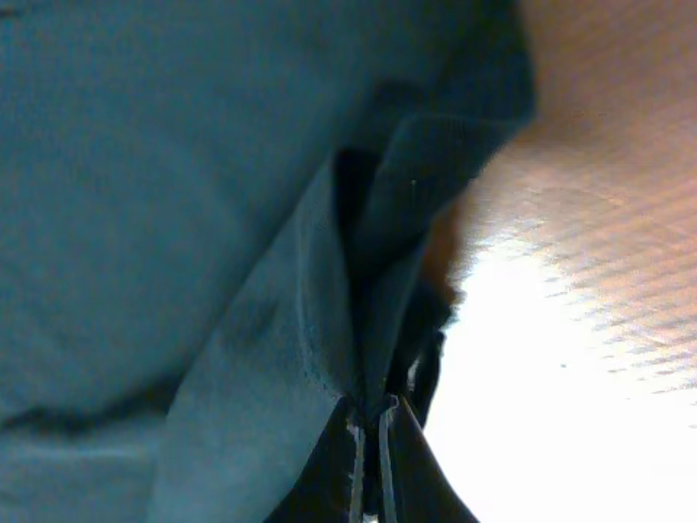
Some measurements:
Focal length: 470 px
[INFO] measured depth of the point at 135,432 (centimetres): 25.4
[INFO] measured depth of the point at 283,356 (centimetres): 19.2
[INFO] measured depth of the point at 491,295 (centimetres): 16.1
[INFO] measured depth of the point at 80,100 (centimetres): 20.6
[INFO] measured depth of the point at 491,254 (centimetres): 15.7
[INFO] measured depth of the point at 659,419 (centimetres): 15.1
